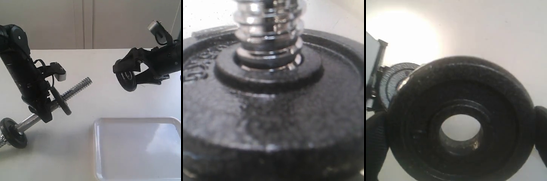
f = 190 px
Along the viewing direction, how far away is pixel (x=313, y=15)? Measure in mm. Tell me briefly.
Depth: 172 millimeters.
Along the viewing direction, how far away is pixel (x=339, y=16)? Measure in mm. Tell me briefly.
Depth: 178 millimeters.
Along the viewing direction, how far away is pixel (x=307, y=18)? Measure in mm. Tell me briefly.
Depth: 172 millimeters.
Along the viewing direction, how far away is pixel (x=328, y=30)? Measure in mm. Tell me briefly.
Depth: 178 millimeters.
Along the viewing direction, how far away is pixel (x=256, y=118)? Measure in mm. Tell me briefly.
Depth: 63 millimeters.
Along the viewing direction, how far away is pixel (x=281, y=117)? Measure in mm. Tell me briefly.
Depth: 64 millimeters.
I'd like the distance from the camera to pixel (x=362, y=32). Measure in mm. Tell me briefly.
It's roughly 186 millimeters from the lens.
